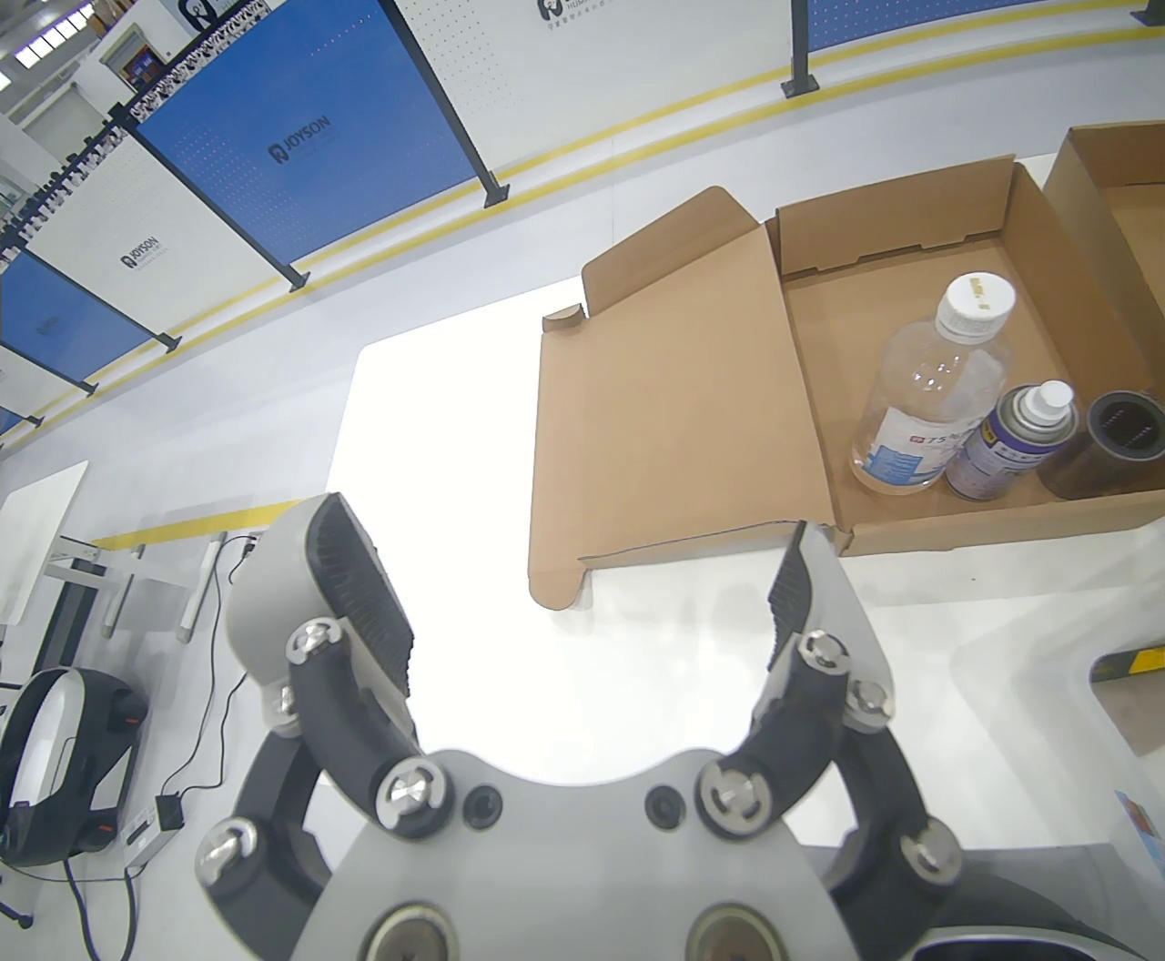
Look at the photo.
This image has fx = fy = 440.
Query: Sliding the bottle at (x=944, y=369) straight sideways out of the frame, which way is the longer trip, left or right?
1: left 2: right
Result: 1
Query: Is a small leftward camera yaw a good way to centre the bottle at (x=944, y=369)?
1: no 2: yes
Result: 1
